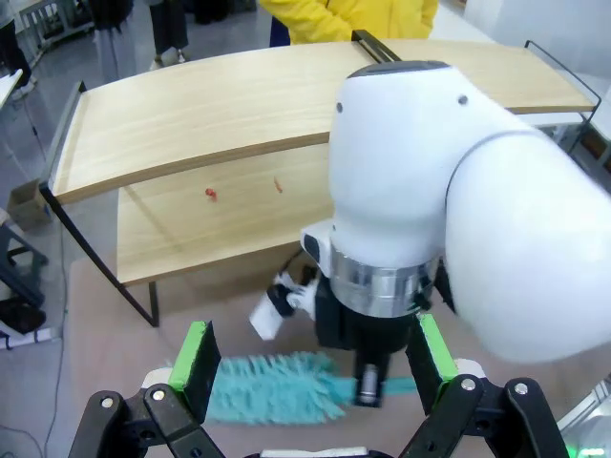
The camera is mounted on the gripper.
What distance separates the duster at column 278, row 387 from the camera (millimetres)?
396 mm
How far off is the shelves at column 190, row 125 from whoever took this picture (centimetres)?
33.0 cm
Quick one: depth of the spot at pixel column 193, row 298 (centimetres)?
58.5 cm
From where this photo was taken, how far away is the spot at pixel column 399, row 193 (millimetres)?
194 mm
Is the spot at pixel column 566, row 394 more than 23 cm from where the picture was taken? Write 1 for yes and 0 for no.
1
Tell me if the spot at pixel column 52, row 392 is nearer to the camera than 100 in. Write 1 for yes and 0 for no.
1
